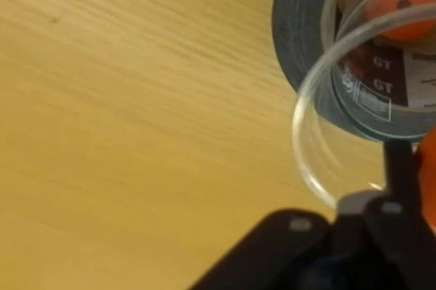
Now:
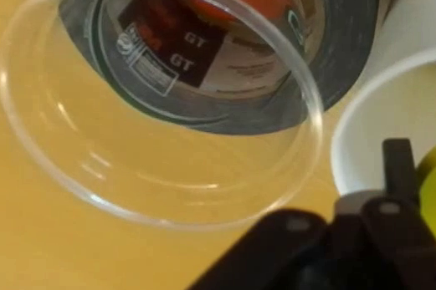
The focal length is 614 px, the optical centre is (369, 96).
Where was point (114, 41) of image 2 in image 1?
[340, 83]
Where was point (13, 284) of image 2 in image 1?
out of view
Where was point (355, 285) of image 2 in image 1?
on the gripper
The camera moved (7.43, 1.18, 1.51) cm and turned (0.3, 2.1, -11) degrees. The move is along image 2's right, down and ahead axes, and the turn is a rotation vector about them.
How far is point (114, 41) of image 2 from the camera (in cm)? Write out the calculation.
In image 1: (340, 83)
Lens distortion: small
Corrected for the turn = (340, 83) rotated by (-0.3, -2.1, 11) degrees = (320, 79)
Shift in x = 320 − 114 = 206 px
Pixels from centre = 320 − 369 = -49 px
Depth = (focal length × move right − pixels from centre × move ahead) ÷ shift = (614 × 7.43 − (-49) × 1.51) ÷ 206 = (4562.02 − (-73.99)) ÷ 206 = 4636.01 ÷ 206 = 22.5 cm
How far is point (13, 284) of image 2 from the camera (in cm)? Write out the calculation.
In image 1: out of view, so can't triangulate
Depth ≈ 41.5 cm
